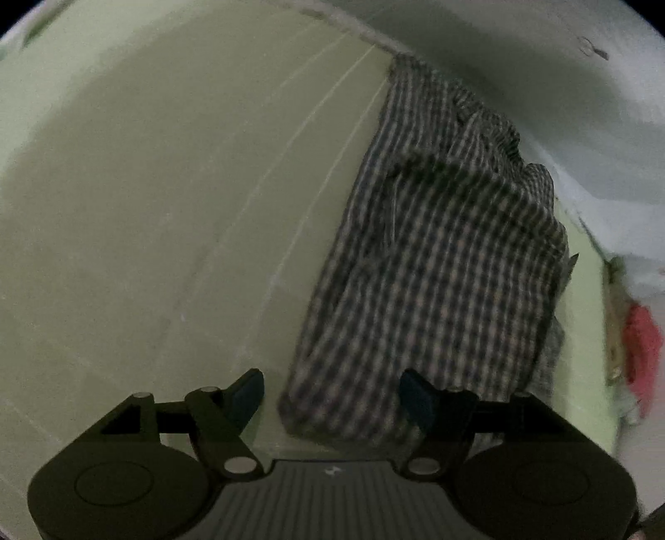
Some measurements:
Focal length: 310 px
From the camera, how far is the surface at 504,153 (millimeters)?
It's 343 millimeters away.

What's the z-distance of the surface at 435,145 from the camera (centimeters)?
Approximately 26.1 centimeters.

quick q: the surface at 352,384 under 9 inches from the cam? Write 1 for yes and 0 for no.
1

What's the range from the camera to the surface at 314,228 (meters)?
It's about 0.204 meters away.

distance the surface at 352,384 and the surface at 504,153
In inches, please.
Looks like 14.4 inches.

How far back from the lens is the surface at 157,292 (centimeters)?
That's 15.1 centimeters.

